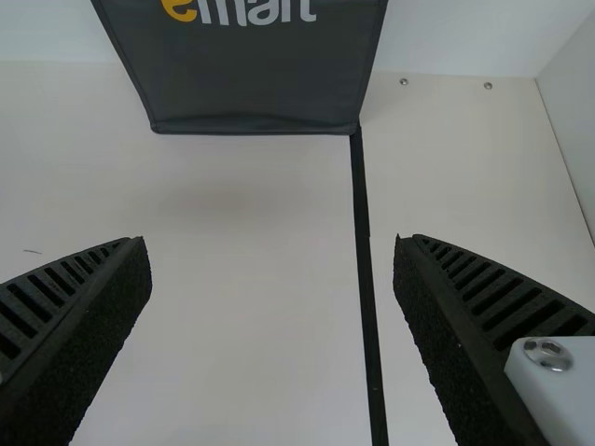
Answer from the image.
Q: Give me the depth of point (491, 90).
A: 59.1 cm or so.
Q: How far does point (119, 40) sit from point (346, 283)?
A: Approximately 37.3 cm.
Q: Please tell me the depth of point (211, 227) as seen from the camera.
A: Maybe 46.8 cm.
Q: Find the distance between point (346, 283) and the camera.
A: Point (346, 283) sits about 44.5 cm away.
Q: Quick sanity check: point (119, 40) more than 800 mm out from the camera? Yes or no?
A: No
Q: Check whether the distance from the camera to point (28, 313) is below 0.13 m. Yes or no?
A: Yes
